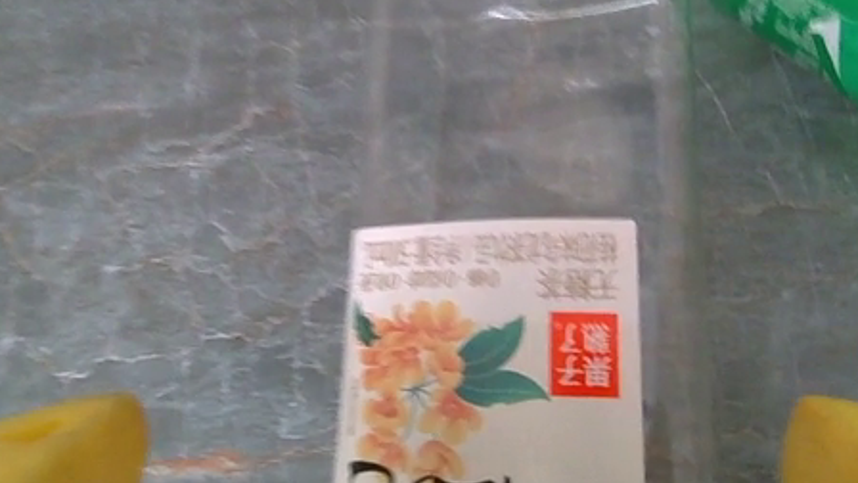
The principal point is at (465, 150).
Give the coordinates of the flower label relative to where the fingertips meet when the gripper is closed, in millimeters, camera axes x right, y down, z forward. Answer: 6, 11, 31
